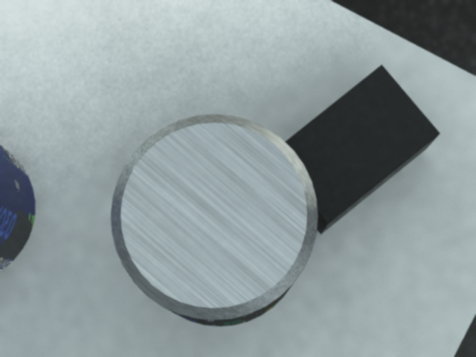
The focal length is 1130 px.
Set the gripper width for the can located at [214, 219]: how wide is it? 0.074 m
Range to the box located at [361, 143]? 0.475 m
